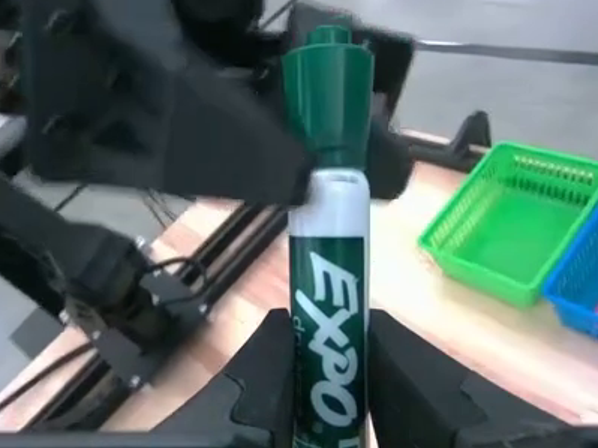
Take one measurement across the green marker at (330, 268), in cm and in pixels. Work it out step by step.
Actual span ≈ 1.5 cm
Endpoints: (290, 268), (367, 268)
Span in pixels = 367 − 290 = 77 px
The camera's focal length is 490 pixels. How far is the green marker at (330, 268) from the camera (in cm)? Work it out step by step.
Distance from the camera = focal length × actual span / span in pixels = 490 × 1.5 / 77 = 9.5 cm
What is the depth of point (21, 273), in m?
0.901
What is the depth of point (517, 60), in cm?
199.1
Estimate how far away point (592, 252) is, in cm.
41.5
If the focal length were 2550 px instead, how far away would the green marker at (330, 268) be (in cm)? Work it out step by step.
Distance from the camera = focal length × actual span / span in pixels = 2550 × 1.5 / 77 = 49.7 cm
